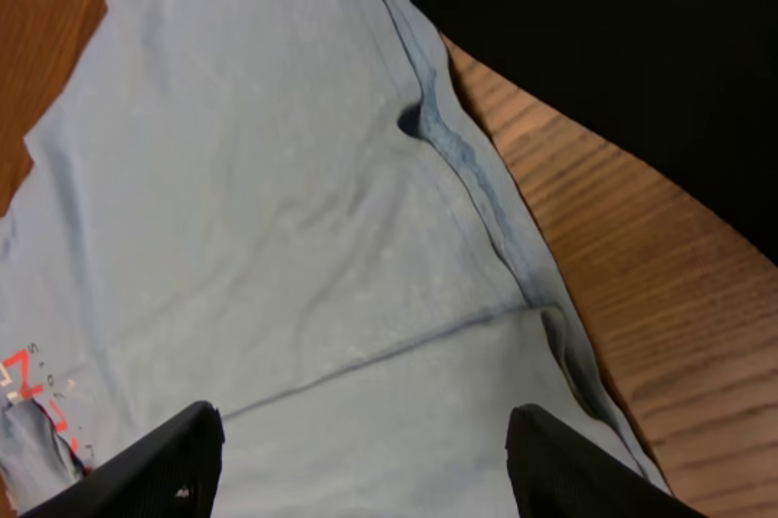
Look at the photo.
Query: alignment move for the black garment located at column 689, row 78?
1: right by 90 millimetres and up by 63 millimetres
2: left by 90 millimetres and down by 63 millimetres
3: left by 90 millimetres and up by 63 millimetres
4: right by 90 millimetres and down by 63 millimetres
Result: 1
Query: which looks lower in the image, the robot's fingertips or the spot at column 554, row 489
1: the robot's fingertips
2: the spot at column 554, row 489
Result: 2
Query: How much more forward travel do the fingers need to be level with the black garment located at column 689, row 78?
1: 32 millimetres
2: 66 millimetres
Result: 2
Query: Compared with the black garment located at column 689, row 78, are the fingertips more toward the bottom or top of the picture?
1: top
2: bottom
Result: 2
